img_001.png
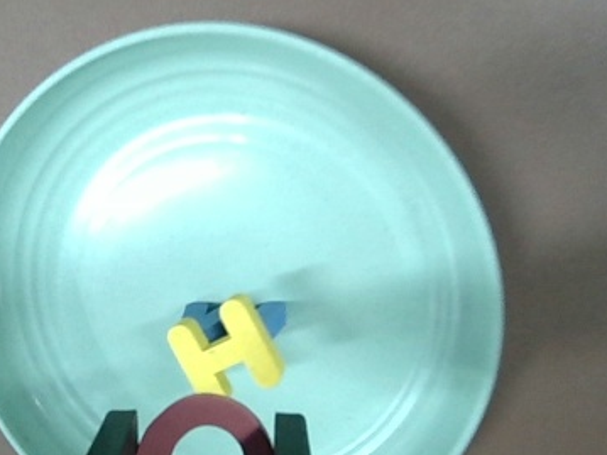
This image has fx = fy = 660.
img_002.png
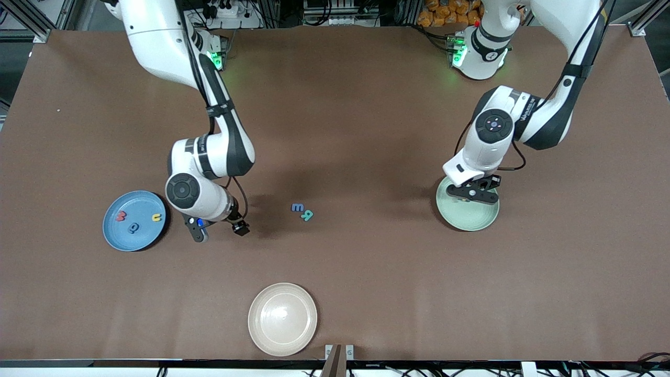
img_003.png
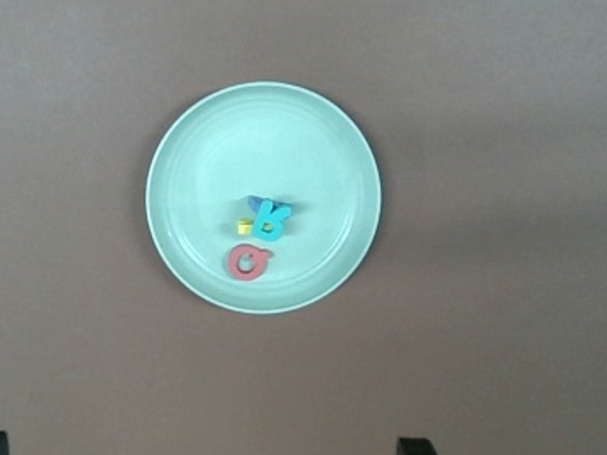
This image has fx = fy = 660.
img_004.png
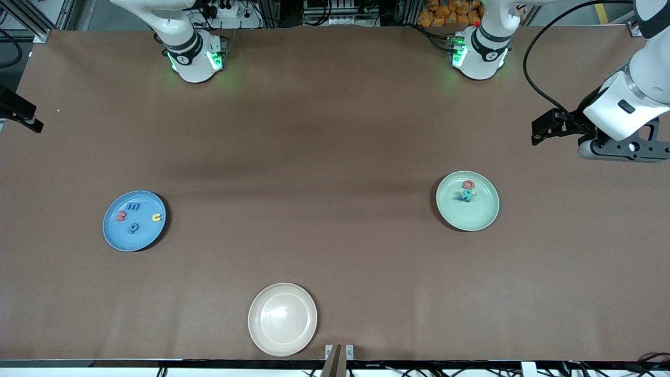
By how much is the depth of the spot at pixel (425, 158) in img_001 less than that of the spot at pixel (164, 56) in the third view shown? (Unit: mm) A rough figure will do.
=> 333 mm
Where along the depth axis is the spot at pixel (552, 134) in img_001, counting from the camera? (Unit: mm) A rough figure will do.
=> 232 mm
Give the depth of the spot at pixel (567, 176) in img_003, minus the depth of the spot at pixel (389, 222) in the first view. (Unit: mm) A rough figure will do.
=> 370 mm
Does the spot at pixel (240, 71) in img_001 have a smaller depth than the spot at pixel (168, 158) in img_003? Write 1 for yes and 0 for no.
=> 1
